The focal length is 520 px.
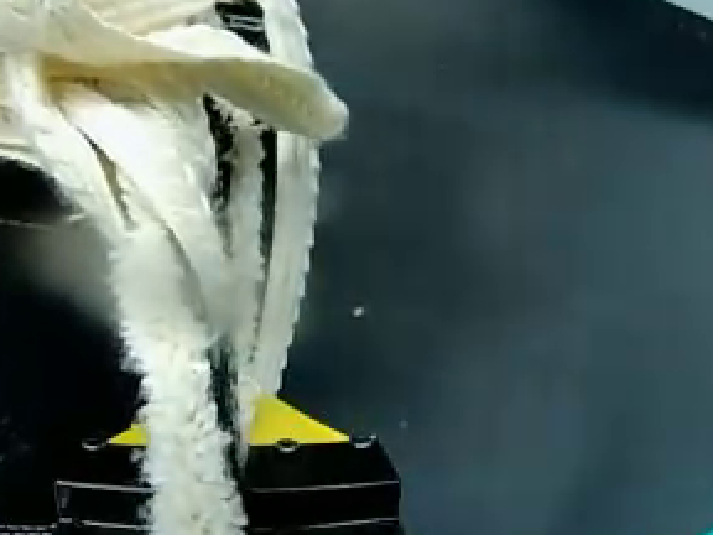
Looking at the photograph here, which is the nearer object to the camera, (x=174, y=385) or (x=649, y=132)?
(x=174, y=385)

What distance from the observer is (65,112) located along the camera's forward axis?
2.90 inches

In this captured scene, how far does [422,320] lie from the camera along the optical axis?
0.726ft

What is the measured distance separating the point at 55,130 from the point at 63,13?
0.064 feet

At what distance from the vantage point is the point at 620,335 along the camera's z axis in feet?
0.849

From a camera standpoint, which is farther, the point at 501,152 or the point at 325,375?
the point at 501,152

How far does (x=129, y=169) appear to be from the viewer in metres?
0.076

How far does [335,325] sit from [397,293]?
29 mm

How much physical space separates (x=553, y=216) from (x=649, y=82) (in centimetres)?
12.3

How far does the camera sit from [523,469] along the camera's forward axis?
24.0 cm

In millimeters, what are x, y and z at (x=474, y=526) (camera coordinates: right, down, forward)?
(64, 127, 232)

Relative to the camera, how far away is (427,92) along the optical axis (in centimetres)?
22.3

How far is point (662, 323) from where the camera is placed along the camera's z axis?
0.270m

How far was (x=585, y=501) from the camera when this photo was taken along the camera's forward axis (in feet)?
0.835

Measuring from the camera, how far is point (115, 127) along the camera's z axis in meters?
0.076

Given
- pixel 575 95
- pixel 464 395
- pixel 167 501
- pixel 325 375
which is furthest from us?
pixel 575 95

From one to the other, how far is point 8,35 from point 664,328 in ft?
1.070

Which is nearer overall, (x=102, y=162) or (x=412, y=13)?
(x=102, y=162)

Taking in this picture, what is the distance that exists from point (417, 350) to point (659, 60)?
0.241 metres

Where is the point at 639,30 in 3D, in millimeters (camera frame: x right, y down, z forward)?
(188, -136, 272)

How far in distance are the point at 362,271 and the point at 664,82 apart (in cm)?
23.6

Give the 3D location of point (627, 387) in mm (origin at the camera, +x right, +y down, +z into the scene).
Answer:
(155, 69, 261)

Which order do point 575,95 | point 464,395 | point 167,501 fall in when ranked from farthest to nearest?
point 575,95 > point 464,395 > point 167,501
